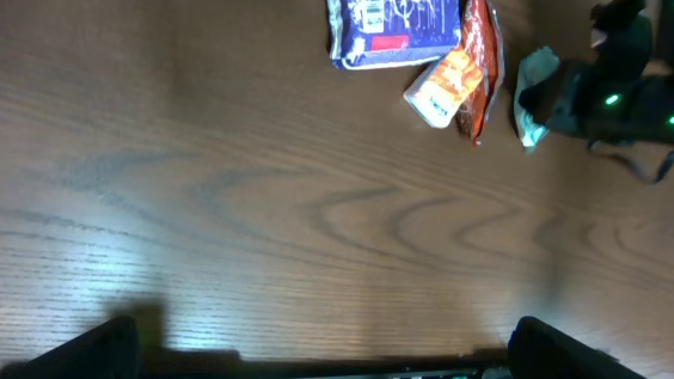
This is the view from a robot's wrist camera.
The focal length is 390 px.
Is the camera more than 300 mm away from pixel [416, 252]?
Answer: Yes.
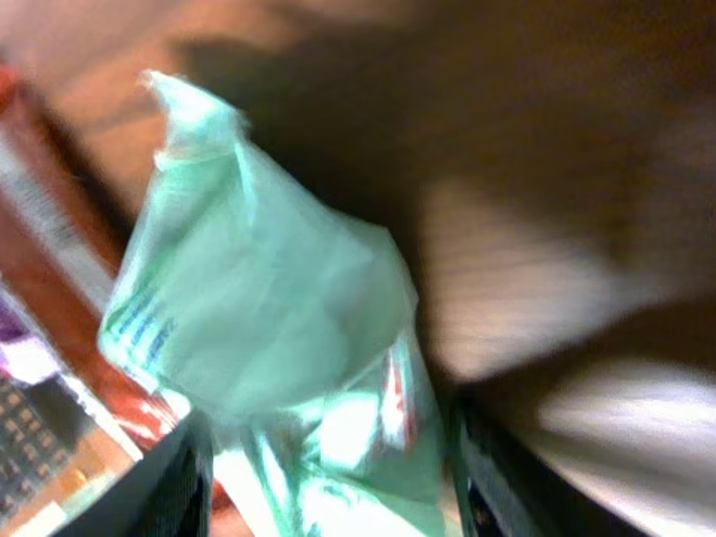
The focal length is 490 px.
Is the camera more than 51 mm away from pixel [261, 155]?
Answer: Yes.
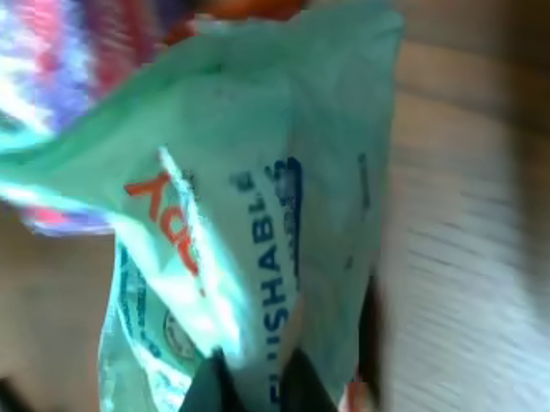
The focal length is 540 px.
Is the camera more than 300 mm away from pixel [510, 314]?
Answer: No.
